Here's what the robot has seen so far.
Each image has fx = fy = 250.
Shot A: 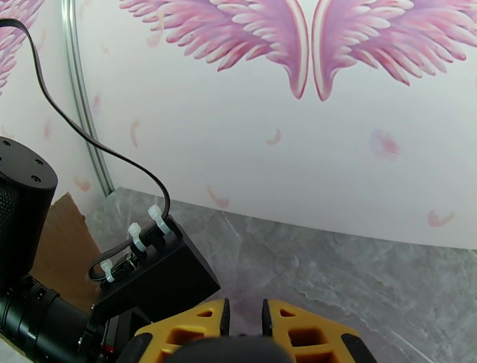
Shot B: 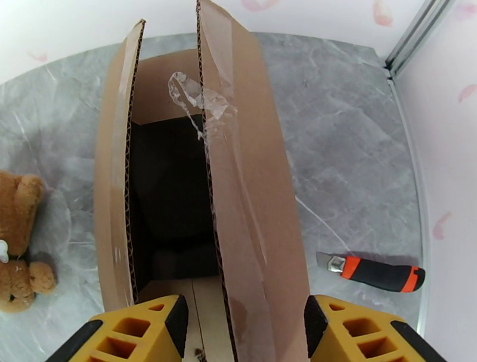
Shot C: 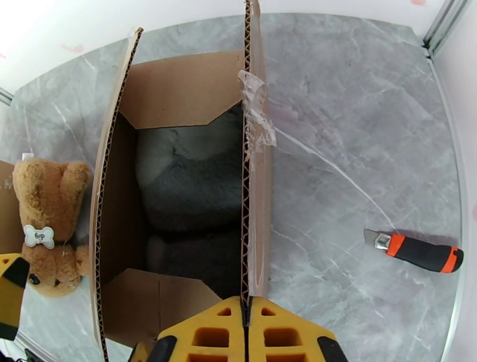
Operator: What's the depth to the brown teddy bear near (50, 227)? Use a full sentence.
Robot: In this image, the depth of the brown teddy bear near (50, 227) is roughly 27.1 centimetres.
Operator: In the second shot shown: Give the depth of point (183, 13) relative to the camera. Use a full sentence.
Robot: The image puts point (183, 13) at a depth of 34.6 centimetres.
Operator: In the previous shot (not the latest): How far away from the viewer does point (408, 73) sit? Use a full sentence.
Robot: From the lens, point (408, 73) is about 39.8 centimetres away.
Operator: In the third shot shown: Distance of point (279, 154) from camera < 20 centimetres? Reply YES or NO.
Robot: NO
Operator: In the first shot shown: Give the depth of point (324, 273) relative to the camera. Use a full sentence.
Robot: As far as I can tell, point (324, 273) is 40.6 centimetres from the camera.
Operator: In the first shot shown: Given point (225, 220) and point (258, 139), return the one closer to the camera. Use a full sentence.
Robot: In the comparison between point (225, 220) and point (258, 139), the closer to the camera is point (258, 139).
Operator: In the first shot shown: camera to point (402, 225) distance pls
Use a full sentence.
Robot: Point (402, 225) is at a depth of 42.2 centimetres.
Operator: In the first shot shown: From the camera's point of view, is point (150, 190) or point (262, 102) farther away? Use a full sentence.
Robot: Between point (262, 102) and point (150, 190), the one lying at greater depth is point (150, 190).
